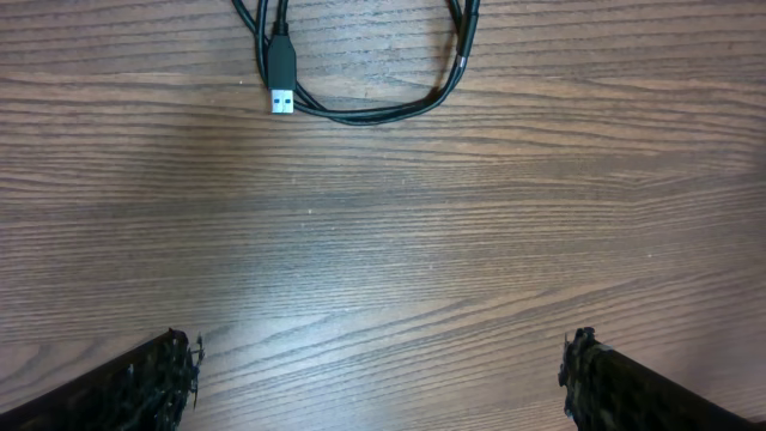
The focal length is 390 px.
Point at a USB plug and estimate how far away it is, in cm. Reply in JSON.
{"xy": [280, 58], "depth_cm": 21.1}
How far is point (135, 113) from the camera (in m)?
0.22
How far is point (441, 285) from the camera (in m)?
0.30
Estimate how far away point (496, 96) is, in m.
0.26
